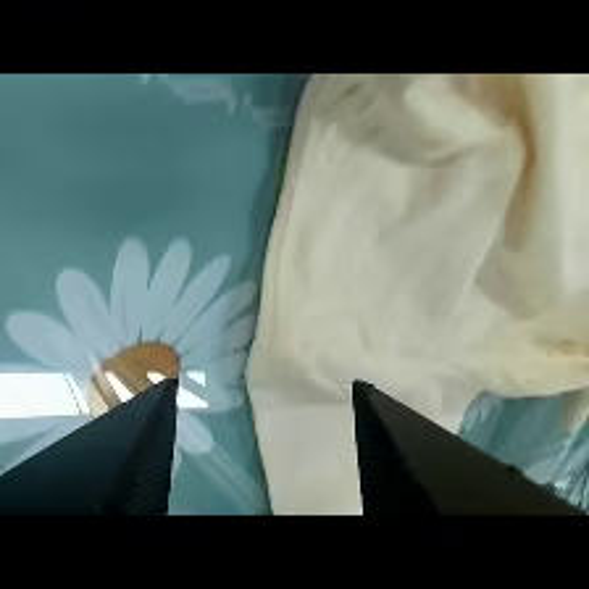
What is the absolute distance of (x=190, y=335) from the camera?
255mm

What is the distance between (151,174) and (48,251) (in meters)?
0.043

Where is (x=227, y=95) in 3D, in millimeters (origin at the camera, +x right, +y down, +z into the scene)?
(-16, -72, 216)

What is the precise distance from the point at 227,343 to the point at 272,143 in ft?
0.283

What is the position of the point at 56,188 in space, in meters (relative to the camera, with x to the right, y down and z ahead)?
(-0.066, -0.035, 0.191)

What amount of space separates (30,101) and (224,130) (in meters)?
0.069

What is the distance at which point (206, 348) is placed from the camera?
0.264 meters

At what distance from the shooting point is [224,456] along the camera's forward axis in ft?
0.988

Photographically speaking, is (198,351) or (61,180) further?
(198,351)

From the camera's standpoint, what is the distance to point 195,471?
292 millimetres

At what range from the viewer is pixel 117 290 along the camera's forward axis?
0.729ft

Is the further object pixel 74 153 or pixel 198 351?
pixel 198 351

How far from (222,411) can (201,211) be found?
0.325ft

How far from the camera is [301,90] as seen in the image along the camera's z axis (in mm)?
235

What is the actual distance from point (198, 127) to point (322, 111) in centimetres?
5.7

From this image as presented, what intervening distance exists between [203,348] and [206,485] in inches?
3.10

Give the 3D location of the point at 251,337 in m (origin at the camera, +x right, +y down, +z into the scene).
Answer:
(-0.010, 0.015, 0.281)

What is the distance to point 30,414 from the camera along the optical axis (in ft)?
0.712

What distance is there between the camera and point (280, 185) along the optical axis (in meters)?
0.252

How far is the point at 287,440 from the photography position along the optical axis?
31.8 cm
